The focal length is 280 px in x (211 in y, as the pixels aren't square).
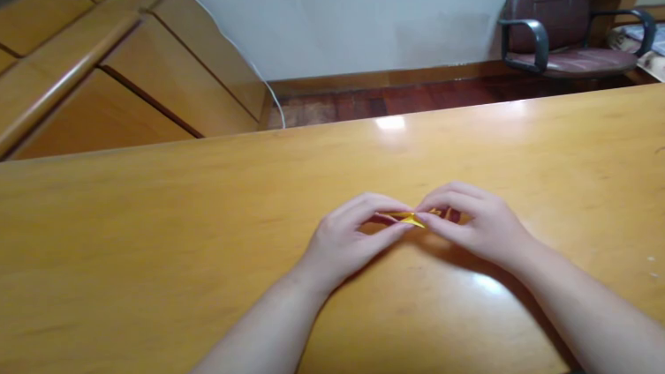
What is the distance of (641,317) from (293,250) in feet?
1.193

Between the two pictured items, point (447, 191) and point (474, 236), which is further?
point (447, 191)

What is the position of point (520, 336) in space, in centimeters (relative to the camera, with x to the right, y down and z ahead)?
(17.8, 20.2, 23.5)

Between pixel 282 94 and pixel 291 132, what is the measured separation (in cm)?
148.9

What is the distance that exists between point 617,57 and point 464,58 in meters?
0.793

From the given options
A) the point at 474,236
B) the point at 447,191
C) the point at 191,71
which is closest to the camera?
the point at 474,236

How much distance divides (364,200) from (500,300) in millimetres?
204

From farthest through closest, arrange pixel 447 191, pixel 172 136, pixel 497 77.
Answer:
pixel 497 77 → pixel 172 136 → pixel 447 191

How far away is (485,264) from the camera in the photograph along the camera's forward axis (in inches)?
11.15

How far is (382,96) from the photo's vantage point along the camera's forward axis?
1.683 metres

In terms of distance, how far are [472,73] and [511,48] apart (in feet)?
1.205

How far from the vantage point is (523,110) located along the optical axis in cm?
41.8

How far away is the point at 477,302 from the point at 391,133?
356mm

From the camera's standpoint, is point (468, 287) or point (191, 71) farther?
point (191, 71)

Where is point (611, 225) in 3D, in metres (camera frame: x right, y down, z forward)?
(0.340, 0.069, 0.253)

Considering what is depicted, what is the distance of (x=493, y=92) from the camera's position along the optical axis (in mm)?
1477

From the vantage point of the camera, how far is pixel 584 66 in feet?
2.751

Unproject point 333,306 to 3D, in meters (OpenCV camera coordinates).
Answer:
(0.005, 0.171, 0.327)

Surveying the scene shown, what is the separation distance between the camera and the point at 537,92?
57.84 inches

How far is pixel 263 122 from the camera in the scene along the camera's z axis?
1718 mm

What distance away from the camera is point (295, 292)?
0.283 m

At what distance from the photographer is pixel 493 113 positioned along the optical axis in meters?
0.434
